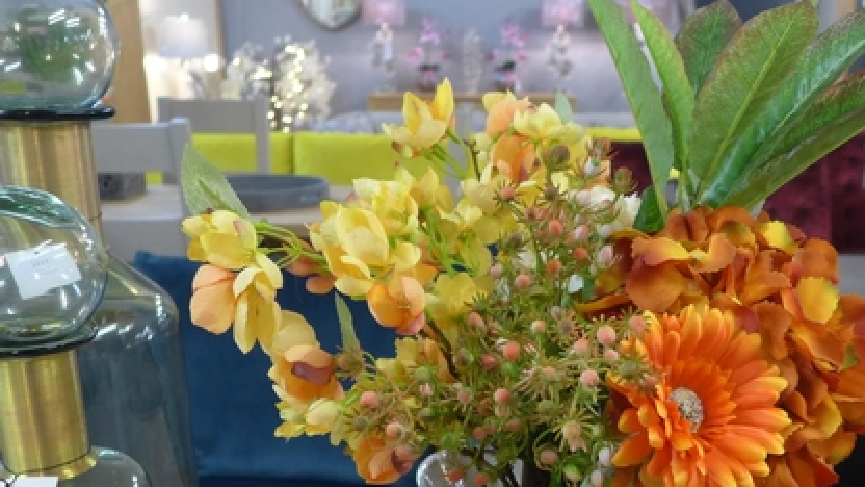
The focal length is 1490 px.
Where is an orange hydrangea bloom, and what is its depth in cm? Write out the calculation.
Position in the image: (787, 329)
Edges: (695, 209), (836, 479)
Span in pixels = √((836 − 695)² + (479 − 209)²) = 305 px
True span ≈ 16.4 cm
Distance from the camera = focal length × true span ÷ span in pixels = 1490 × 16.4 ÷ 305 = 80.1 cm
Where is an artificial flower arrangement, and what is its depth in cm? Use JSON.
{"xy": [591, 286], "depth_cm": 84.2}
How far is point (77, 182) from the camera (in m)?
1.00
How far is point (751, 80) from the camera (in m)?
0.83
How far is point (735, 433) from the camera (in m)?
0.77
